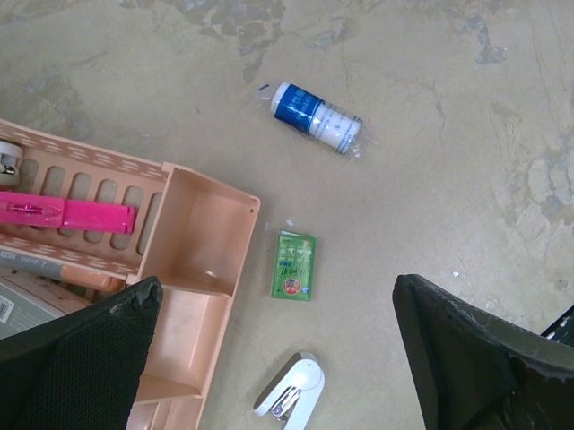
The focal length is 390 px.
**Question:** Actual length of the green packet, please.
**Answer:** Approximately 5.7 centimeters

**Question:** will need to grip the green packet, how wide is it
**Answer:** Approximately 3.4 centimeters

